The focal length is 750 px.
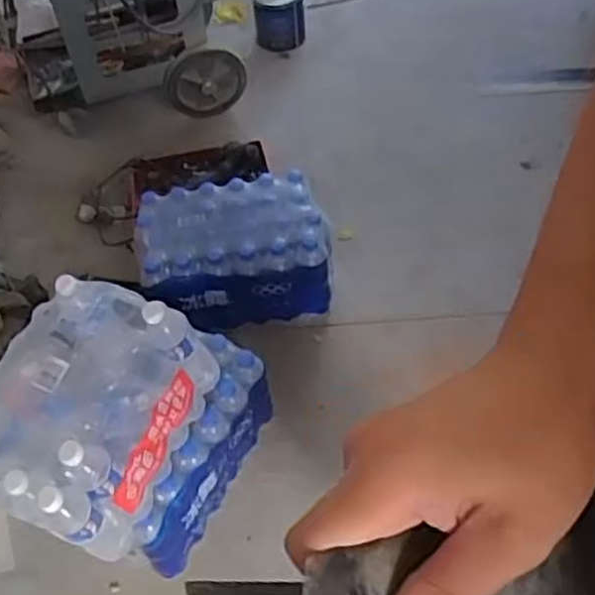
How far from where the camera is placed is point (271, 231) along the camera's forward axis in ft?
4.804

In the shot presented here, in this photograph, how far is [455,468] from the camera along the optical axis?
272 mm

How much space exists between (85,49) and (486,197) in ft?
3.388

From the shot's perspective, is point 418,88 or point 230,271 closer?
point 230,271

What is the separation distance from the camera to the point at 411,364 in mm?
1545

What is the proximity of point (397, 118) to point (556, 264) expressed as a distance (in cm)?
171.6

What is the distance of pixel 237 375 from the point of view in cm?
128.8

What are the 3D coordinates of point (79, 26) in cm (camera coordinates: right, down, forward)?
(-52.3, -65.3, 174.5)

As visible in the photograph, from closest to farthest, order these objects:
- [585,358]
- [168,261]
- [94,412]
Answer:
1. [585,358]
2. [94,412]
3. [168,261]

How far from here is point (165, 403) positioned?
3.748ft

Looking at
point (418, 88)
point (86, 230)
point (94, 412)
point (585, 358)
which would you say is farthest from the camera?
point (418, 88)

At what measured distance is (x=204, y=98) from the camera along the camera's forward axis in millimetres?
1884

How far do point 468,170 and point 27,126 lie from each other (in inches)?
45.92

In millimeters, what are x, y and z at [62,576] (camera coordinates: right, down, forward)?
(-388, 460, 1248)

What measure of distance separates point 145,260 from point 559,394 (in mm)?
1244

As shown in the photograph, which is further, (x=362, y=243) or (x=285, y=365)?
(x=362, y=243)

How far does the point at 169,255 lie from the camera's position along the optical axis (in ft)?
4.750

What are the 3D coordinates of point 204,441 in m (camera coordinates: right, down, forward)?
(-0.152, 0.234, 1.237)

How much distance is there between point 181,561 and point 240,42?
60.12 inches

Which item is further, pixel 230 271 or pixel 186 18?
pixel 186 18

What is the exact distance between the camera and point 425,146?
75.06 inches

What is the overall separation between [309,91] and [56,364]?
1.199 meters

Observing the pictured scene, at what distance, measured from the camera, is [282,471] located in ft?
4.717
